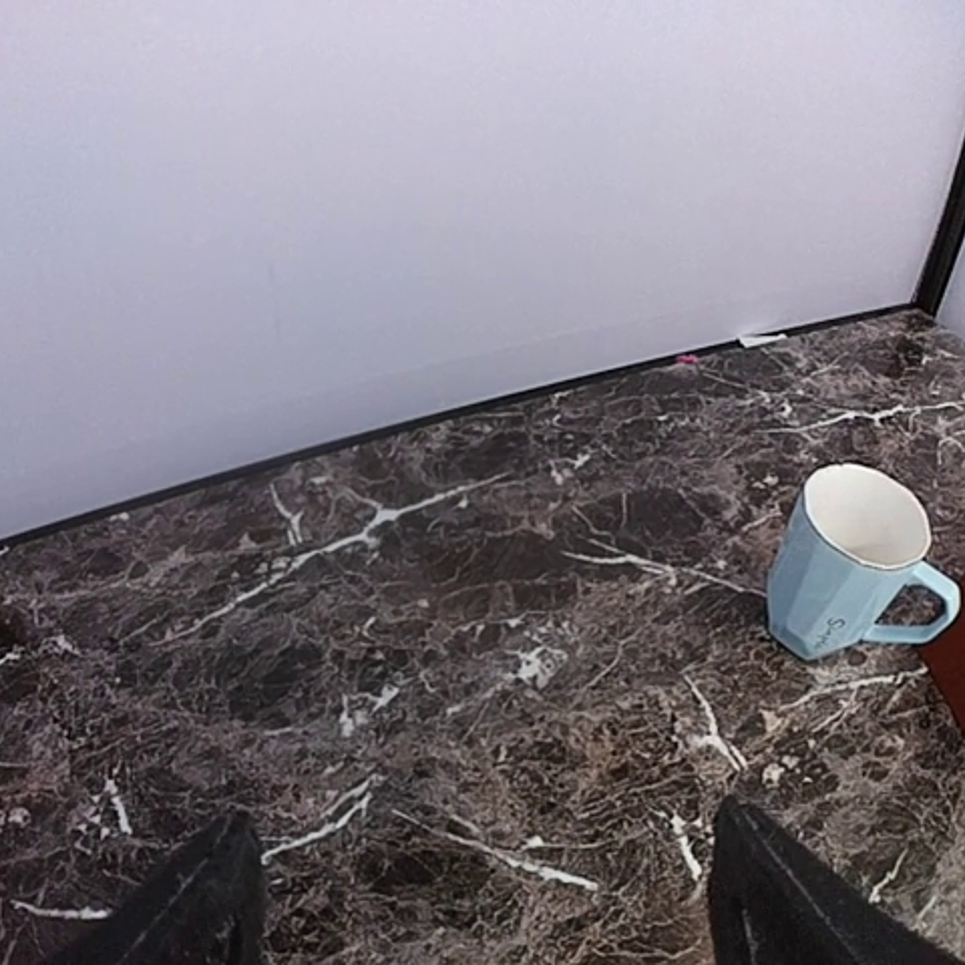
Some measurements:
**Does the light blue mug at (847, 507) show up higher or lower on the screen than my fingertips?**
higher

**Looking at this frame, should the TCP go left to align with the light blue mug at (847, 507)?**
no

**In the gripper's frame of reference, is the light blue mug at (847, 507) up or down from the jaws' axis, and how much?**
7.8cm down

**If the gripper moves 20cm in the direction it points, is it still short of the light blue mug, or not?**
yes

